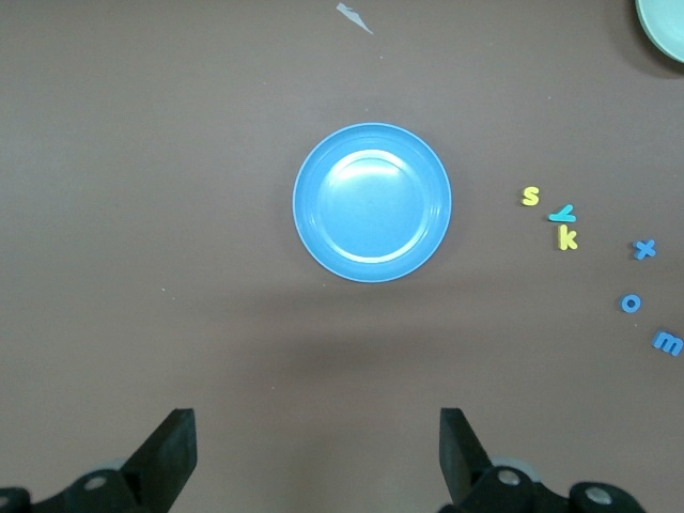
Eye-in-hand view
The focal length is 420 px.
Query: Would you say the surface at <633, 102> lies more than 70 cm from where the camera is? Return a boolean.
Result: False
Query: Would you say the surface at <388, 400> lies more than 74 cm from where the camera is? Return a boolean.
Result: False
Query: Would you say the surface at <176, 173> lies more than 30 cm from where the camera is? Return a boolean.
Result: True
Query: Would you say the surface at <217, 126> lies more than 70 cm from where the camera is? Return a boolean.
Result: False
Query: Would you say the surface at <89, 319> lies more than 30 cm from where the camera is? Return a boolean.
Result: True
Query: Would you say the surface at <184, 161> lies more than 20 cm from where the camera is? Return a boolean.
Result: True
